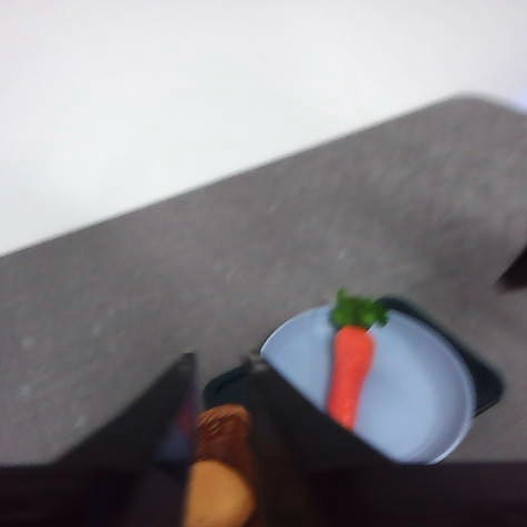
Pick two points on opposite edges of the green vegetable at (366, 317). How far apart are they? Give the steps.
True size ≈ 5.9 cm
Edges: (335, 307), (385, 324)
Size in pixels = sqrt((385 - 335)^2 + (324 - 307)^2) = 53 px
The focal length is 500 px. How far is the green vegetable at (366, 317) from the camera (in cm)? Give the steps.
Depth = focal length * true size / size in pixels = 500 * 5.9 / 53 = 55.7 cm
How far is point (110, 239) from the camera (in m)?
0.769
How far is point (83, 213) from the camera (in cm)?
76.4
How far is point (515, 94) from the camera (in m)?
1.125
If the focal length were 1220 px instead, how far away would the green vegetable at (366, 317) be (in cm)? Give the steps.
Depth = focal length * true size / size in pixels = 1220 * 5.9 / 53 = 135.8 cm
